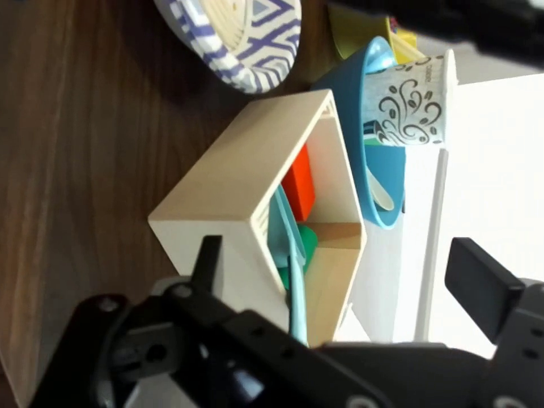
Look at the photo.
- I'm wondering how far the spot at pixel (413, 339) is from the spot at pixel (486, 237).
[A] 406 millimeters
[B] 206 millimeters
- [A] 406 millimeters
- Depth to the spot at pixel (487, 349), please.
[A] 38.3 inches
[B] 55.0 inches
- [A] 38.3 inches
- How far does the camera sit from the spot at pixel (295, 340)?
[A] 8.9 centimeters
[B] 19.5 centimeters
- [A] 8.9 centimeters
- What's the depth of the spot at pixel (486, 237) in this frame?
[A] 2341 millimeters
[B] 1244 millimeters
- [B] 1244 millimeters
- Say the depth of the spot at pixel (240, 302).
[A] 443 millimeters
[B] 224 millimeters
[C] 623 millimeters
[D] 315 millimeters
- [B] 224 millimeters
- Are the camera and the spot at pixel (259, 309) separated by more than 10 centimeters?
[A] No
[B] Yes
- [B] Yes
